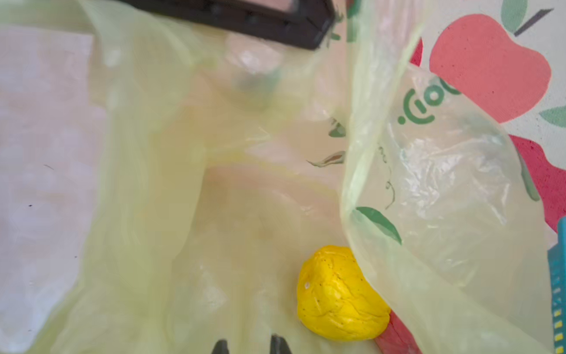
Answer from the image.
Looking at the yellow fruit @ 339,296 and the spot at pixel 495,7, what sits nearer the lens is the yellow fruit @ 339,296.
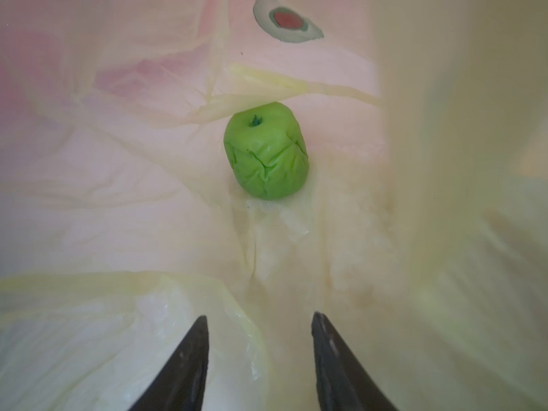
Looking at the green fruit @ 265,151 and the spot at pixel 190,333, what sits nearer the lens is the spot at pixel 190,333.
